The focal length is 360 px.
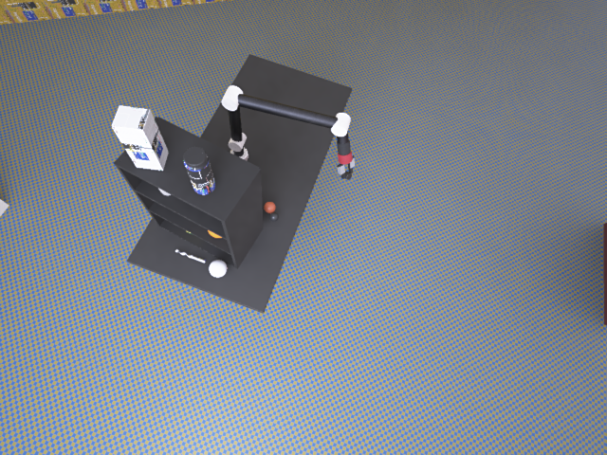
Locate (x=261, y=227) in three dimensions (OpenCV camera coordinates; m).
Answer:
(-0.170, -0.002, 1.447)

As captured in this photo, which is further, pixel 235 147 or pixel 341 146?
pixel 235 147

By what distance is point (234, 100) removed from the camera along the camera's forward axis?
49.44 inches

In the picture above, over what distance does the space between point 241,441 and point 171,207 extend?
139.8cm

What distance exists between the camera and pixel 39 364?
1949 millimetres

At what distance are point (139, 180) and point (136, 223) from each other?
1267 mm

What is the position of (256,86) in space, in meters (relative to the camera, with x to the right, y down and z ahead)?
(-0.235, -0.705, 1.797)

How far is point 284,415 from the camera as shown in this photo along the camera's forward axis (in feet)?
6.407

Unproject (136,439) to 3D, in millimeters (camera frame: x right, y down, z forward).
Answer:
(-863, 1093, 1851)

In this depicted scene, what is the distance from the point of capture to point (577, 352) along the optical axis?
2232 mm

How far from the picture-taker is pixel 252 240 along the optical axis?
1.420 meters

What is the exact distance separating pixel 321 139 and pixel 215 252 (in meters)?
0.730

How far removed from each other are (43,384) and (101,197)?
1130 millimetres

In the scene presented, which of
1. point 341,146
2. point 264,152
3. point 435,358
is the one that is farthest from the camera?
point 435,358

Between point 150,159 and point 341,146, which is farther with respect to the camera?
point 341,146

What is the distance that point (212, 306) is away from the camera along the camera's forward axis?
2150mm

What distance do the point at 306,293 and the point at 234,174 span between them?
1317 mm

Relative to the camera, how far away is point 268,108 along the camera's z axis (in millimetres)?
1284

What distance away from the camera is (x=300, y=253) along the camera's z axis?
7.650 feet

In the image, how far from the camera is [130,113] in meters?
0.896

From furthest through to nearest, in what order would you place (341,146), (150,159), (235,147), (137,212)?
(137,212) > (235,147) > (341,146) > (150,159)

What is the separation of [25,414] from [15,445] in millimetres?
135

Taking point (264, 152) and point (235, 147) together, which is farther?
point (264, 152)
